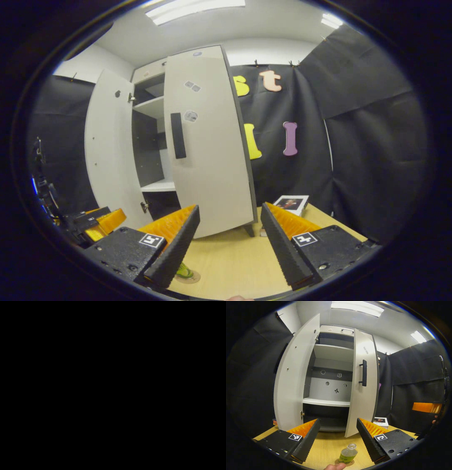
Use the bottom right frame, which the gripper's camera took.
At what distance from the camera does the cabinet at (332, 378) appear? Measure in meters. The camera is 0.692 m from the cabinet at (332, 378).
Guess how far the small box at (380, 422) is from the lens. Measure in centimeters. Roughly 52.8 cm from the viewpoint.
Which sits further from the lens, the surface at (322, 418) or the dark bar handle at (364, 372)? The surface at (322, 418), it's more distant.
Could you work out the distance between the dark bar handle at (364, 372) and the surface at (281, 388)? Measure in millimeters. 366 mm or so.
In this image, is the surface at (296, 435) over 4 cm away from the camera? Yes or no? yes
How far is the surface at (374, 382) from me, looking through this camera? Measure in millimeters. I'd say 456 mm.
